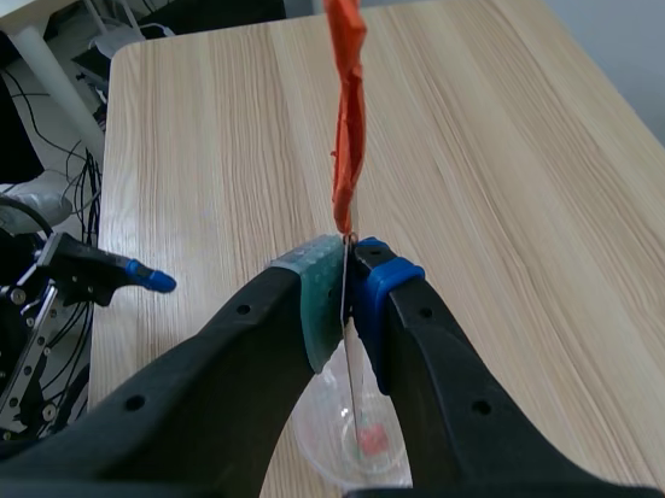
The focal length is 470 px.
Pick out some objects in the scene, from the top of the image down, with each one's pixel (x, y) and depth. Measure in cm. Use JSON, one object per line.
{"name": "black chair", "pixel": [21, 163], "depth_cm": 101.7}
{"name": "clear plastic cup", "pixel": [322, 419], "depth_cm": 36.2}

